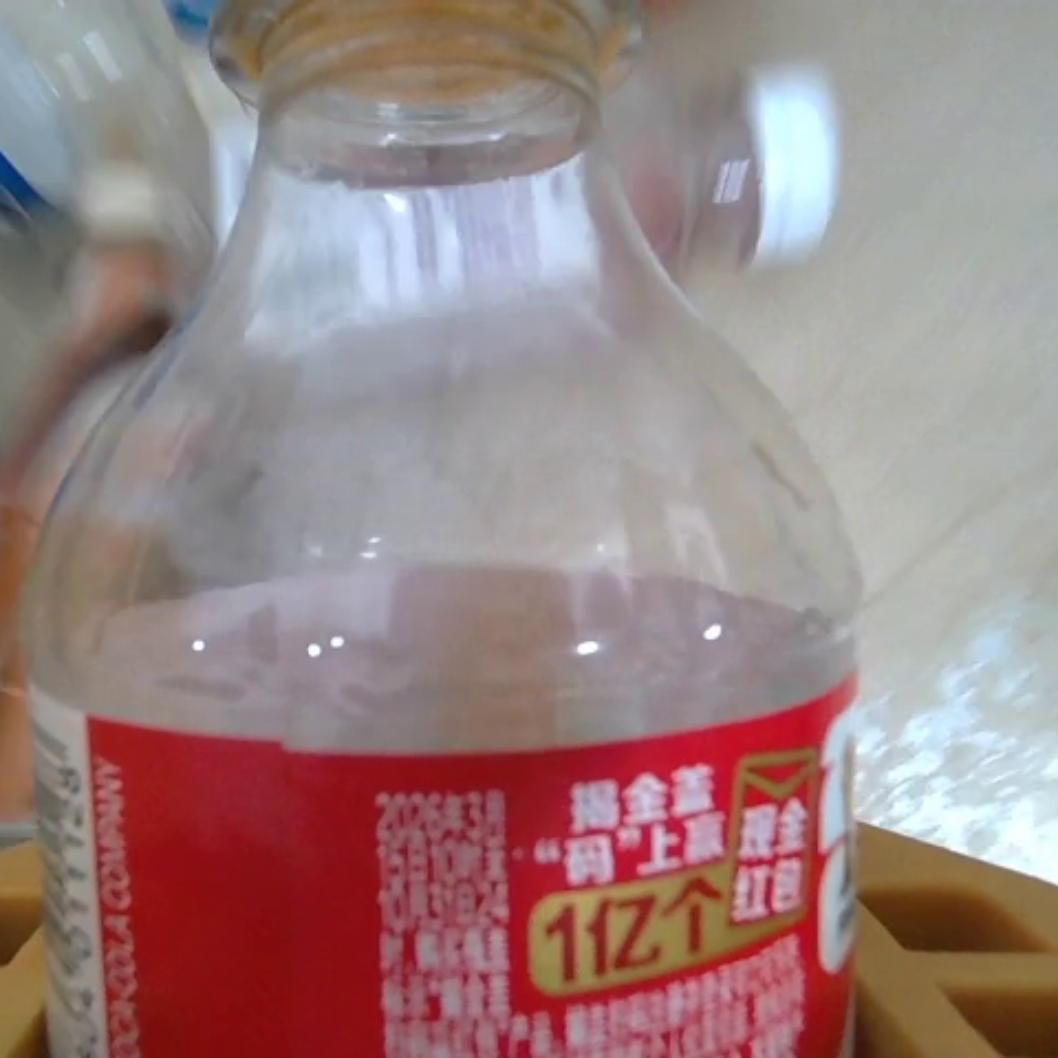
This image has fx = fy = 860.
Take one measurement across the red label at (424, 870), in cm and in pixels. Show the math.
Physical size ≈ 5.1 cm
Endpoints: (95, 870), (851, 870)
Apparent size = 851 - 95 = 756 px
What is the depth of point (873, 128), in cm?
22.8
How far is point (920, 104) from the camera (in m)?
0.227
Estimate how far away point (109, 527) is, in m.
0.065
